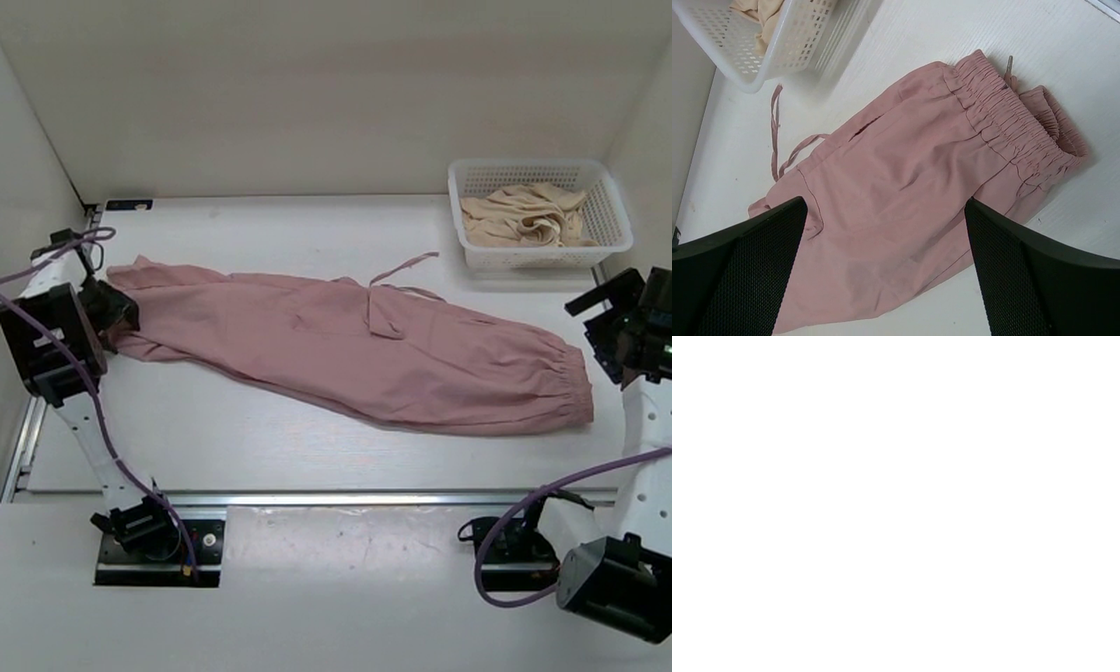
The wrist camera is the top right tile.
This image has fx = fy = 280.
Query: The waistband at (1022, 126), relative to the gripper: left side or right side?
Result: Right.
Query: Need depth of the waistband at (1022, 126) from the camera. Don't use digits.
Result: Twenty-six centimetres.
